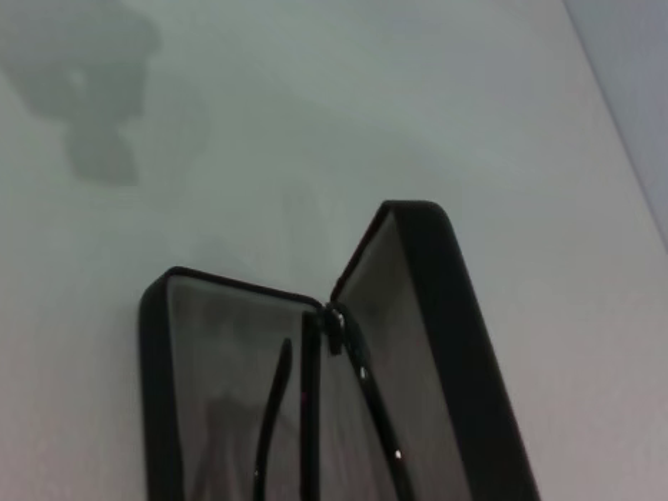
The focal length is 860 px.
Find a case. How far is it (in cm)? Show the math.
Position in the image: (364, 398)
Endpoints: (140, 354), (492, 354)
Span in pixels = 492 − 140 = 352 px
True span ≈ 9.7 cm
Depth = focal length × true span ÷ span in pixels = 860 × 9.7 ÷ 352 = 23.7 cm
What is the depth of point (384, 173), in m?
0.384
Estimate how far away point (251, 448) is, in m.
0.246
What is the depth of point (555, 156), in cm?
48.8
